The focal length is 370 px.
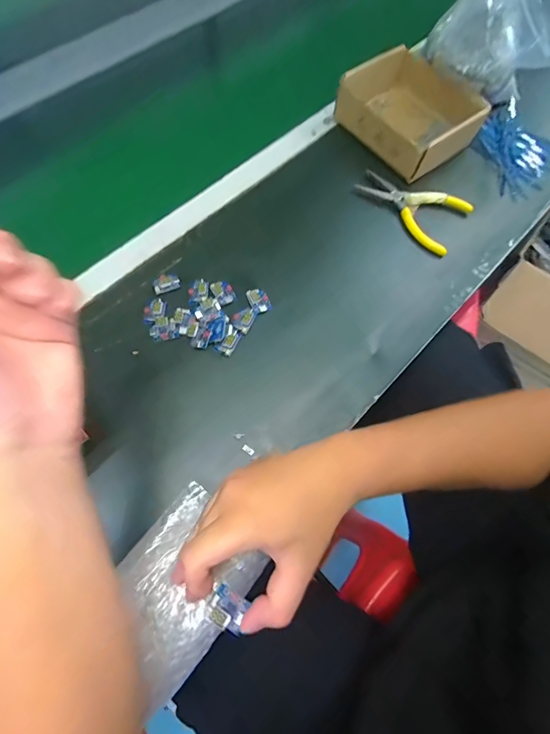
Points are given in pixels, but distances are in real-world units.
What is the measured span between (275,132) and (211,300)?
3.794 feet

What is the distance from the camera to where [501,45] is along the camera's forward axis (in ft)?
1.67

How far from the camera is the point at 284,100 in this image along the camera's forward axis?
48.10 inches

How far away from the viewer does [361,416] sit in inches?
15.42

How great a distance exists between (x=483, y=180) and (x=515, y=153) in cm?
6.2

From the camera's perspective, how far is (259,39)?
111.0 cm

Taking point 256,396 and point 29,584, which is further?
point 256,396

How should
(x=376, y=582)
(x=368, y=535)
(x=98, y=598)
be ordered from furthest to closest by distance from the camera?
(x=368, y=535)
(x=376, y=582)
(x=98, y=598)

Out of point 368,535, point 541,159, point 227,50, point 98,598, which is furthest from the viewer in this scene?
point 227,50

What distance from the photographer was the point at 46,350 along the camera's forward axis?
0.22 metres

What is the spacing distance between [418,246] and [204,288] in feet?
0.94

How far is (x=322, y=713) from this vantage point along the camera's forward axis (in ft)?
1.16

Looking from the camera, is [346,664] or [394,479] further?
[346,664]

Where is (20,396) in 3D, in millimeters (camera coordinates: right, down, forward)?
(-136, 15, 199)

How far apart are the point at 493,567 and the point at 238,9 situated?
1437mm

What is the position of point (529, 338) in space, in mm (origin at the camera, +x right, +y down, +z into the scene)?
(737, -82, 1077)

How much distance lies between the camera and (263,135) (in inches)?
52.31

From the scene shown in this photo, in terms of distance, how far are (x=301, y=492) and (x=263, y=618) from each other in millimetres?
86

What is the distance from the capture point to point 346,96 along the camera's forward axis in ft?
1.67

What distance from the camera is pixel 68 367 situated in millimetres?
229

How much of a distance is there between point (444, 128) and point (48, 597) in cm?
73.0

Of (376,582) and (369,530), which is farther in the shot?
(369,530)

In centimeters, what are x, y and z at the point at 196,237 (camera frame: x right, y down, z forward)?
(-9.8, -16.2, 46.5)
